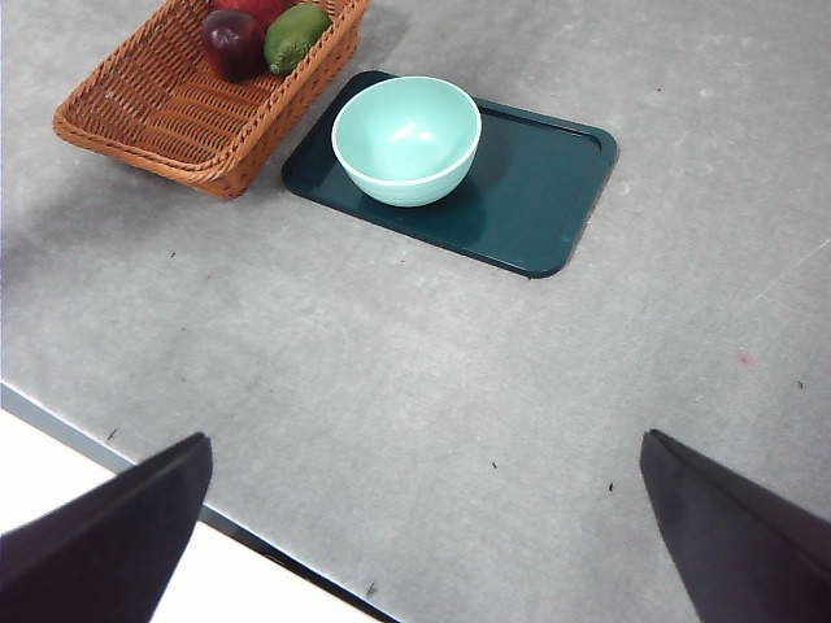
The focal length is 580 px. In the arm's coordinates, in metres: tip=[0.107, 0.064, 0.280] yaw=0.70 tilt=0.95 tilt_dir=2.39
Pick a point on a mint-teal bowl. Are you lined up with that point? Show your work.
Mint-teal bowl: pixel (405, 136)
Where the gripper would land, going straight down: (493, 601)
Offset right in the image ≈ -0.056 m
Offset up in the image ≈ 0.364 m
Image right, in the arm's axes = (cos(yaw), sin(yaw)) = (cos(0.70), sin(0.70)) = (0.765, 0.644)
Image up, in the arm's axes = (-sin(yaw), cos(yaw)) = (-0.644, 0.765)
Move = offset right * image right + offset up * image up = -0.056 * (0.765, 0.644) + 0.364 * (-0.644, 0.765) = (-0.277, 0.242) m
Target = tip + move = (0.107, 0.064) + (-0.277, 0.242) = (-0.170, 0.306) m
Length of the move = sqrt((-0.277)^2 + 0.242^2) = 0.368 m
Lined up (within 0.02 m)? 0.368 >= 0.02, so no
